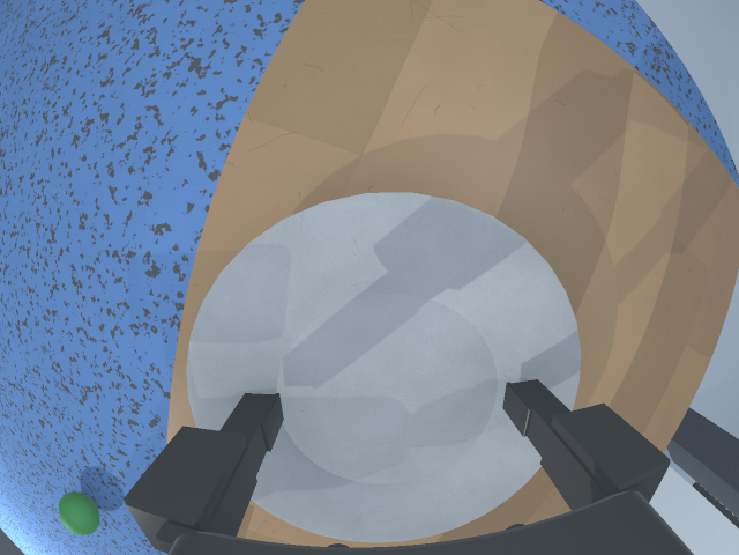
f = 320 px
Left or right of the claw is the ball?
left
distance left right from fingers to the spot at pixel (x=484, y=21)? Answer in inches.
right by 1.7
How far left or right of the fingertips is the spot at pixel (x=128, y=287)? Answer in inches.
left by 5.1
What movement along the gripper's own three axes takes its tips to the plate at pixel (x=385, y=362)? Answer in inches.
left by 0.2 / up by 0.6 / forward by 0.3
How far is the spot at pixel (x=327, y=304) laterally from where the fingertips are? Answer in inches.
left by 1.1
